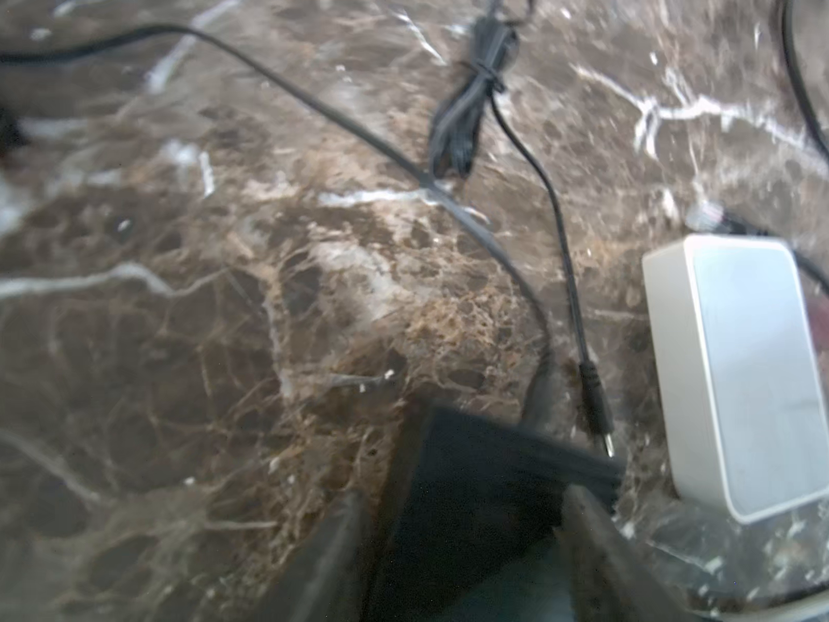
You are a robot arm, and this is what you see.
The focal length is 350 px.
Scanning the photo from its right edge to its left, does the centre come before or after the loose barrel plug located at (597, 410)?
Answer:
after
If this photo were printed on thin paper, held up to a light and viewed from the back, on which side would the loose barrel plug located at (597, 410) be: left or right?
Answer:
left
